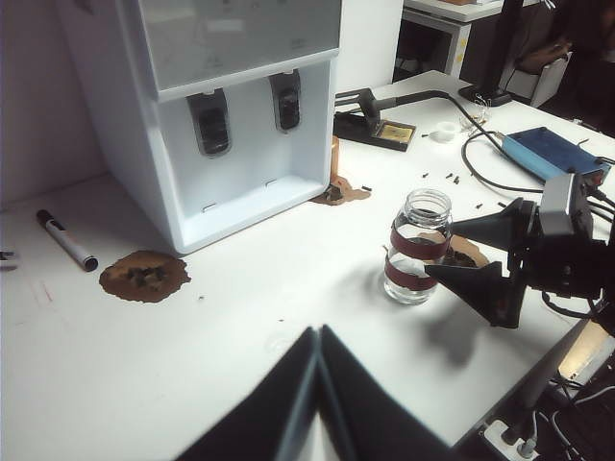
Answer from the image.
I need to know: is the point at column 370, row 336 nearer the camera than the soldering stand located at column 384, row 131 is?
yes
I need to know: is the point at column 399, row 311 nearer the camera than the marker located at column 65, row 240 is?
yes
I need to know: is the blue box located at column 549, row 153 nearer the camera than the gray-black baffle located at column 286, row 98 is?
no
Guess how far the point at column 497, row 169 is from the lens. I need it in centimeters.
74.5 cm from the camera.
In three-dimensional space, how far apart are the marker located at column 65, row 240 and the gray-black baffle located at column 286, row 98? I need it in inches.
About 13.8 in, straight-line.
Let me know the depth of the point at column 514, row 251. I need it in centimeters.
It's about 45.0 cm away.
